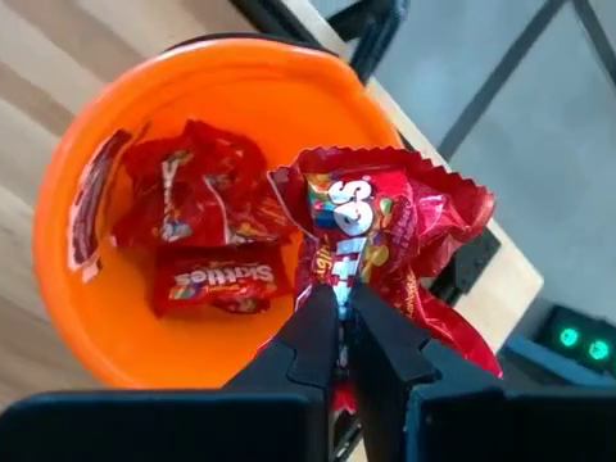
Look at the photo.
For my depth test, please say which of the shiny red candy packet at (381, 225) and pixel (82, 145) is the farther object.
pixel (82, 145)
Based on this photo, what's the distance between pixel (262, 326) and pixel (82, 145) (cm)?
14
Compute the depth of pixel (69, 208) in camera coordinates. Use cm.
15
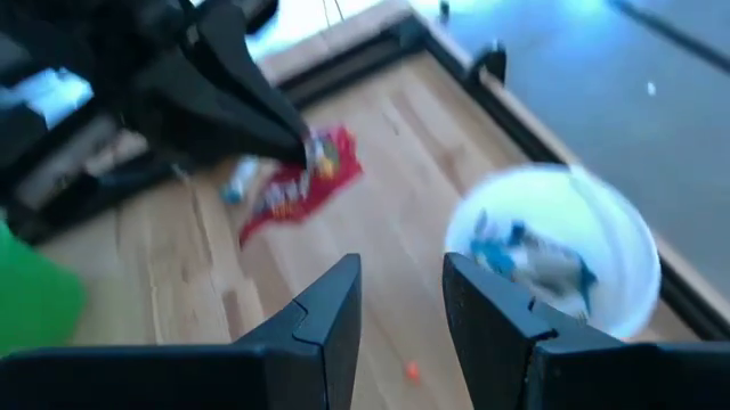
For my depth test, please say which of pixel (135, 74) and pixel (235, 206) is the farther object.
pixel (235, 206)
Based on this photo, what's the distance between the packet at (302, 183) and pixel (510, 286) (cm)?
11
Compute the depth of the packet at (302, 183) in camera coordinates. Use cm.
17
